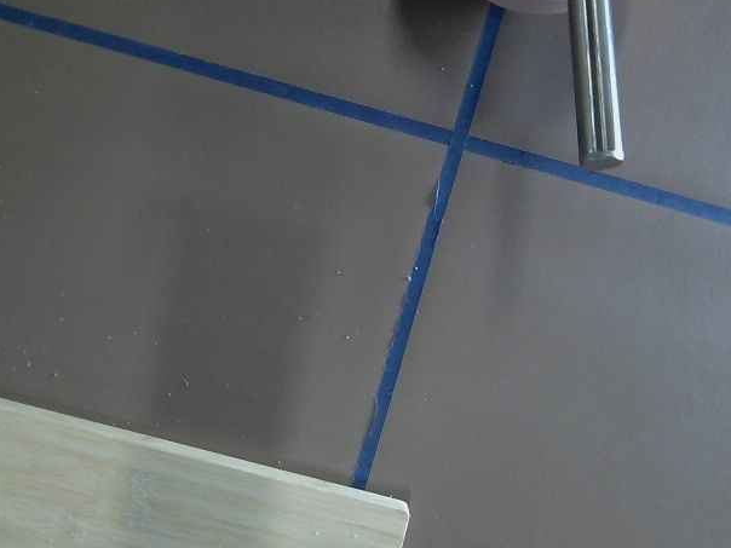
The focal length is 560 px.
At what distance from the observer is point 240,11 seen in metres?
0.365

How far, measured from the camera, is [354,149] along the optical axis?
0.367 metres

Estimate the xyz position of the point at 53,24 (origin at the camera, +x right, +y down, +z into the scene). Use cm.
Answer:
(-20.4, -16.3, 36.6)

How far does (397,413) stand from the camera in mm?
372

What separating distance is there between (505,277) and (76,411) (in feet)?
0.980

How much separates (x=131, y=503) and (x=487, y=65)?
0.366m

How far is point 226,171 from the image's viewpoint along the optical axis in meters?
0.368

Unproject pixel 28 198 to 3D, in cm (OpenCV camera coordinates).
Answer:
(-22.3, -5.0, 37.0)

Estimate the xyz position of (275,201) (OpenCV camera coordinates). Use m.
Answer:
(-0.059, -0.048, 0.369)

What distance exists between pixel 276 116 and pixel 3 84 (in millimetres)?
182

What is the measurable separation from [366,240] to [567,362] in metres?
0.156

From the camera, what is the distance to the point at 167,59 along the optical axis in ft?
1.201

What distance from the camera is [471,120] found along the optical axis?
0.366m

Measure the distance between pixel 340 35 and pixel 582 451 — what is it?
31.8cm

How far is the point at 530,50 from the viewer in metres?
0.365

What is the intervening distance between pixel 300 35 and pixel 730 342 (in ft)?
1.144

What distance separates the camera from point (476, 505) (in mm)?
374

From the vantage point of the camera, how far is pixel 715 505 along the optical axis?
1.226ft
